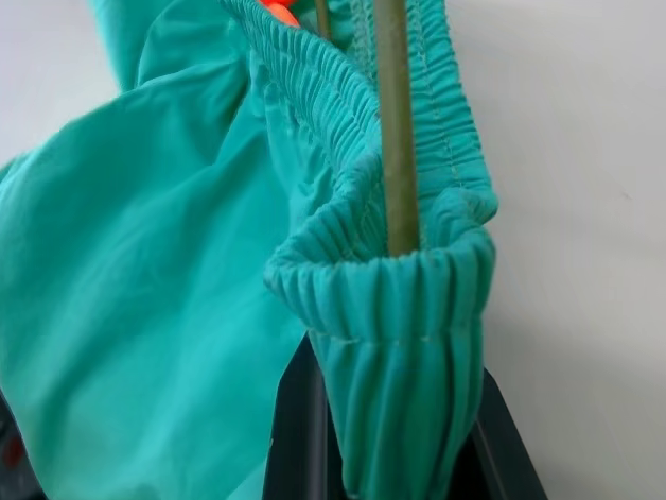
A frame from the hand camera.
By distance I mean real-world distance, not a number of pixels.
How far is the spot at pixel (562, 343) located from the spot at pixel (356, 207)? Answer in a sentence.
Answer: The spot at pixel (356, 207) lies at a distance from the spot at pixel (562, 343) of about 14.8 centimeters.
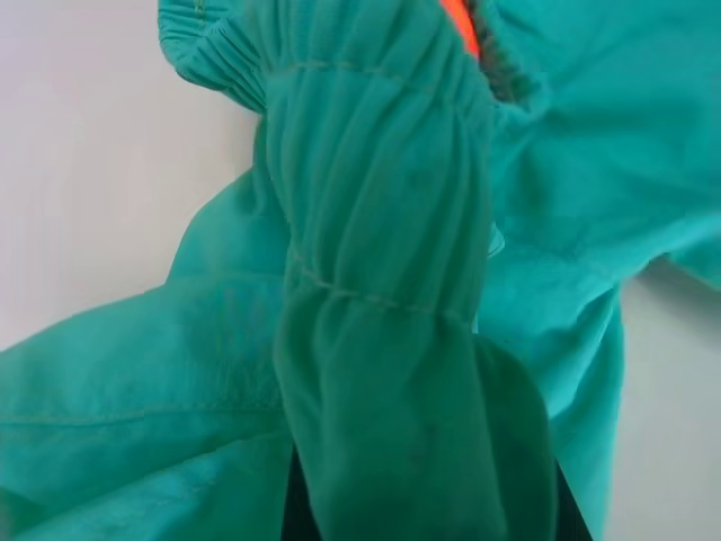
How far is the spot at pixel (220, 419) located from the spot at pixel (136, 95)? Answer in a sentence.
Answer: The spot at pixel (136, 95) lies at a distance from the spot at pixel (220, 419) of about 17.1 centimeters.
